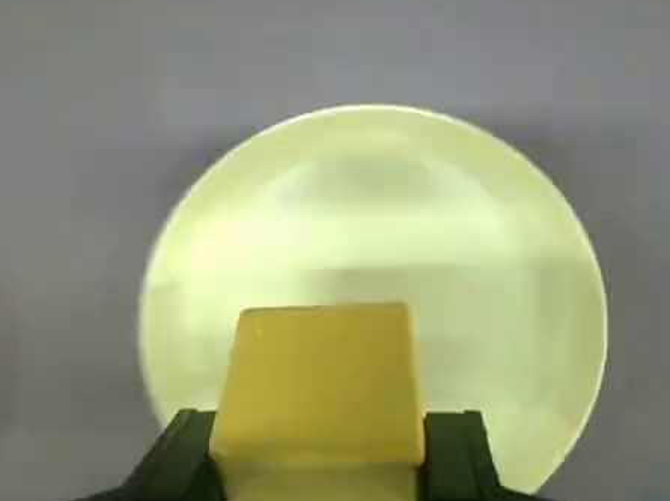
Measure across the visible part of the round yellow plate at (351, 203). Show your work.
True size ≈ 18.2 cm
Opposite edges: (159, 240), (605, 325)
Size in pixels = √((605 - 159)² + (325 - 240)²) = 454 px
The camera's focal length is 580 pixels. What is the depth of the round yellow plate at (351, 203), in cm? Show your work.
Distance from the camera = focal length × true size / size in pixels = 580 × 18.2 / 454 = 23.3 cm
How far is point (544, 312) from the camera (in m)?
0.239
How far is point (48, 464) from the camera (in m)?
0.263
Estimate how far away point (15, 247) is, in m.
0.246
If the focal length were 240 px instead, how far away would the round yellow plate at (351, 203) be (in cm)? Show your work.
Distance from the camera = focal length × true size / size in pixels = 240 × 18.2 / 454 = 9.6 cm
